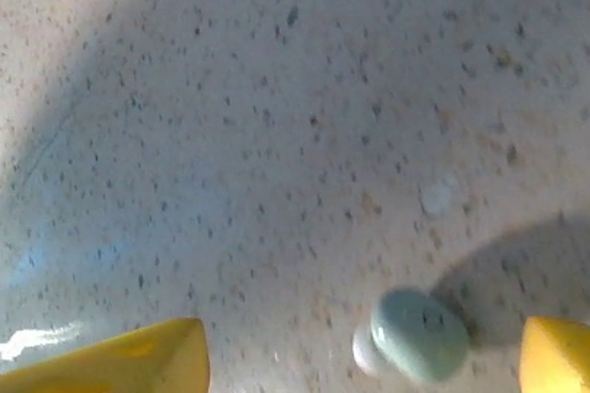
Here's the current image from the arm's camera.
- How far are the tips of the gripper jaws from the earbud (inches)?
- Approx. 0.9in.
